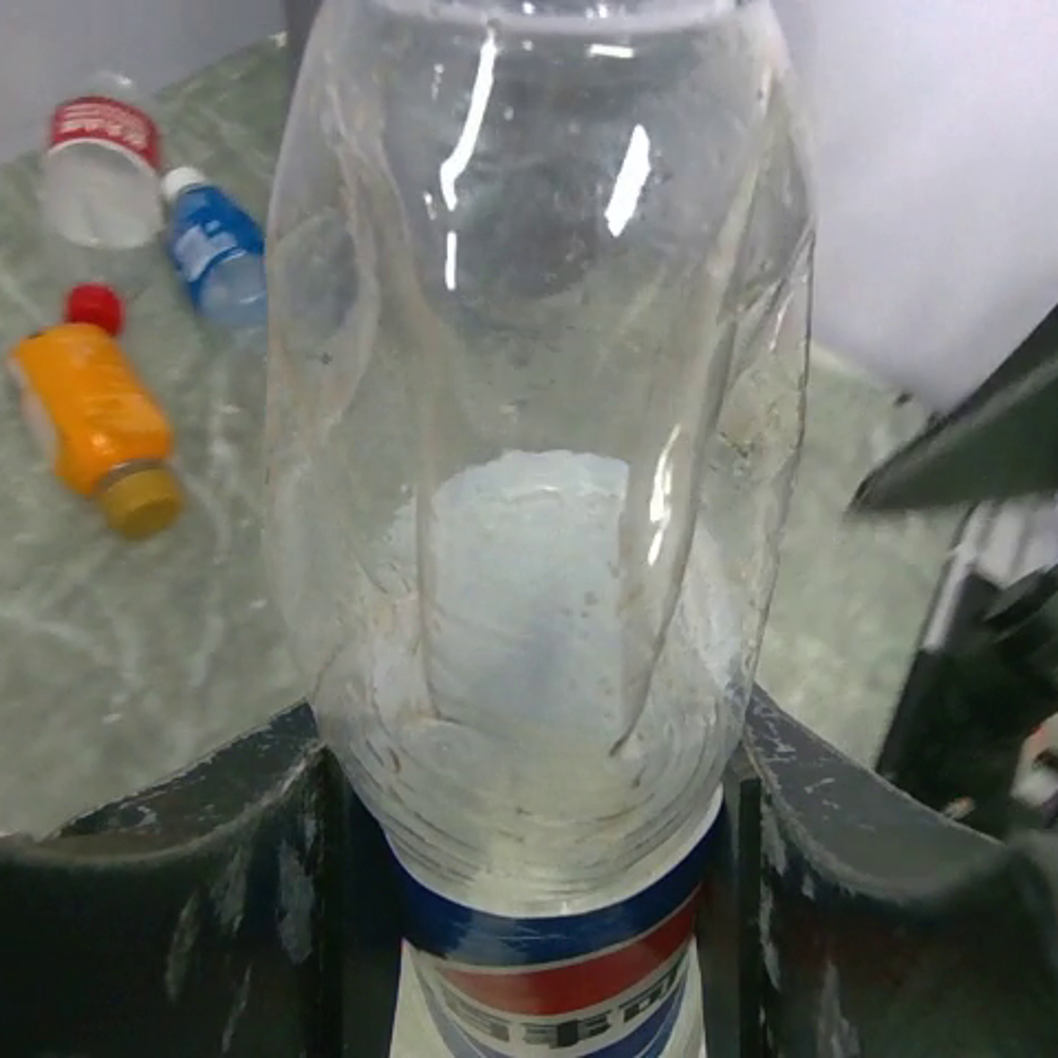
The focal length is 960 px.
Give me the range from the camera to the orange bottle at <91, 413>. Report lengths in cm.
50.0cm.
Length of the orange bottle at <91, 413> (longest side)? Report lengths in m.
0.123m.
